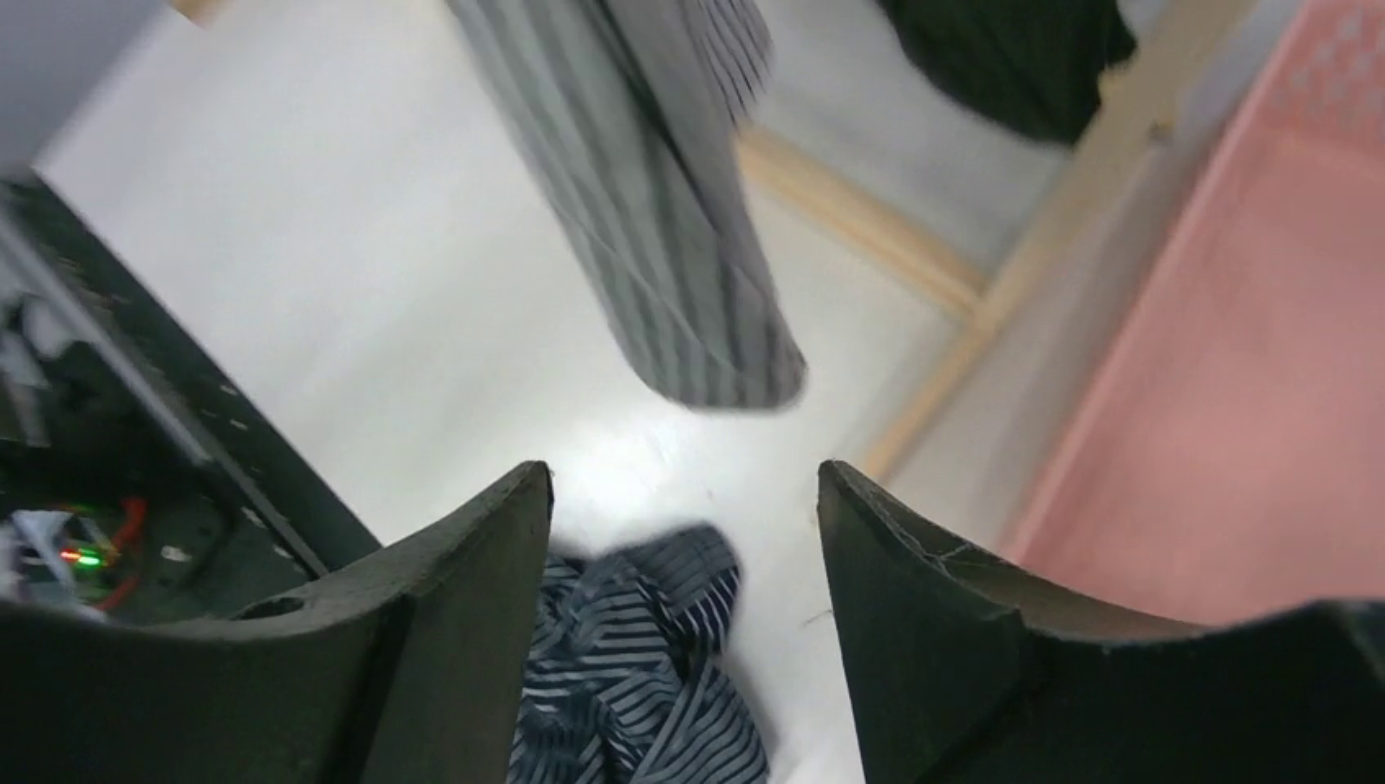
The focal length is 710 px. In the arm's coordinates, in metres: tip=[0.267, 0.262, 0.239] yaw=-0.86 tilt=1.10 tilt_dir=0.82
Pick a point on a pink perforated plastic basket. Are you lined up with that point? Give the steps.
Pink perforated plastic basket: at (1204, 515)
Spot straight below the gripper: (777, 514)
Offset right in the picture ≈ 0.199 m
Offset up in the picture ≈ -0.002 m
Picture right, in the arm's axes = (cos(yaw), sin(yaw)) = (cos(-0.86), sin(-0.86)) = (0.652, -0.758)
Picture up, in the arm's axes = (-sin(yaw), cos(yaw)) = (0.758, 0.652)
Move = offset right × picture right + offset up × picture up = 0.199 × (0.652, -0.758) + (-0.002) × (0.758, 0.652) = (0.128, -0.152) m
Target = tip + move = (0.267, 0.262) + (0.128, -0.152) = (0.395, 0.110) m
Length of the move = √(0.128² + (-0.152)²) = 0.199 m
Lined up (within 0.02 m)? 0.199 ≥ 0.02, so no
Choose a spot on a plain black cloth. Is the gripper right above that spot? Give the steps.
Plain black cloth: at (1016, 56)
Spot straight below the gripper: (777, 514)
Offset right in the picture ≈ 0.126 m
Offset up in the picture ≈ 0.216 m
Picture right, in the arm's axes = (cos(yaw), sin(yaw)) = (cos(-0.86), sin(-0.86)) = (0.652, -0.758)
Picture up, in the arm's axes = (-sin(yaw), cos(yaw)) = (0.758, 0.652)
Move = offset right × picture right + offset up × picture up = 0.126 × (0.652, -0.758) + 0.216 × (0.758, 0.652) = (0.246, 0.045) m
Target = tip + move = (0.267, 0.262) + (0.246, 0.045) = (0.513, 0.307) m
Length of the move = √(0.246² + 0.045²) = 0.250 m
Lined up (within 0.02 m)? 0.250 ≥ 0.02, so no
